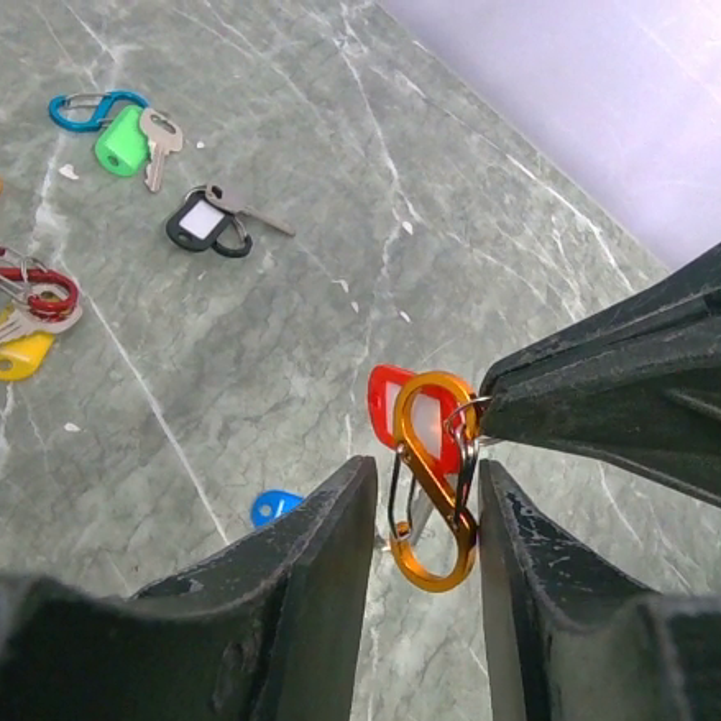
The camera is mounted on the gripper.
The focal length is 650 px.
Is the red clip near x=43, y=307 left or right of the gripper, and by how much?
Options: 6.9 inches to the left | 6.9 inches to the right
6.9 inches to the left
How far is the red clip near x=43, y=307 from me, looking through this camera?
Options: 10.7 inches | 41.0 inches | 20.9 inches | 80.4 inches
10.7 inches
how far forward must the claw go to be level with the blue clip near x=101, y=102
Options: 10.1 inches | 16.0 inches
10.1 inches
The orange S-shaped clip near x=447, y=500 — depth?
Options: 3.1 inches | 5.6 inches
5.6 inches
Please report the left/right offset of the blue clip near x=101, y=102 from the gripper.
Options: 7.6 inches to the left | 7.6 inches to the right
7.6 inches to the left
